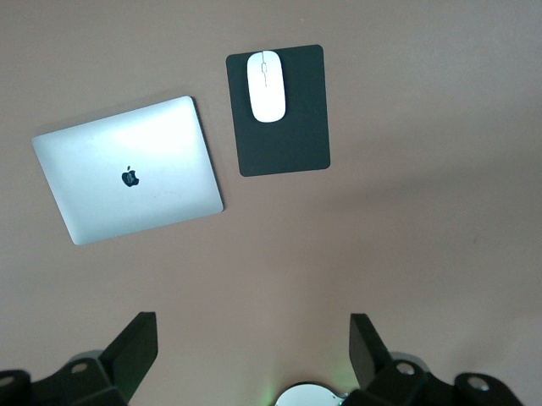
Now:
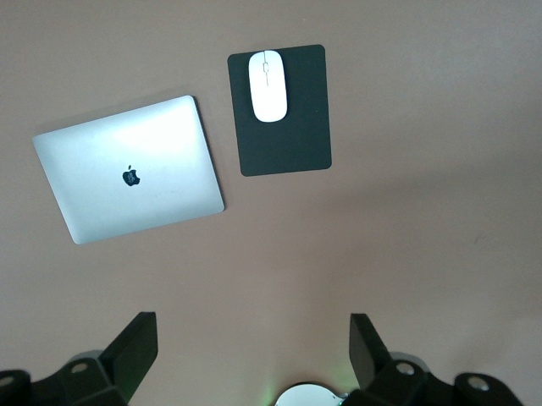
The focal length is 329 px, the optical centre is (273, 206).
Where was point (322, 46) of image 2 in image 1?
[320, 47]
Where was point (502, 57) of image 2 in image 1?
[500, 57]
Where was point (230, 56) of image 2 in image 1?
[229, 56]
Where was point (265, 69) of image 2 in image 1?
[263, 70]
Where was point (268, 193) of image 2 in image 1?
[267, 193]
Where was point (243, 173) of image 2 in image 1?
[242, 174]
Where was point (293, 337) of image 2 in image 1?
[293, 337]
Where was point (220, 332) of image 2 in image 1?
[220, 333]
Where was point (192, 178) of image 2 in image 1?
[191, 179]
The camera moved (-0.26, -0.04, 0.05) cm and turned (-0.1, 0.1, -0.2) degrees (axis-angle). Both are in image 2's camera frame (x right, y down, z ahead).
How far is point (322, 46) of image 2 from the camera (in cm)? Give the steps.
In image 1: (320, 47)
Lens distortion: small
Without the rotation = (320, 47) rotated by (0.1, -0.1, 0.2) degrees = (320, 46)
Shift in x = 320 - 322 = -2 px, too small to triangulate
Depth by eye ≈ 54.5 cm
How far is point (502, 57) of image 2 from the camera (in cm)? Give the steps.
In image 1: (500, 57)
Lens distortion: small
Without the rotation = (500, 57) rotated by (0.1, -0.1, 0.2) degrees = (500, 57)
Shift in x = 500 - 502 = -2 px, too small to triangulate
Depth by eye ≈ 54.2 cm
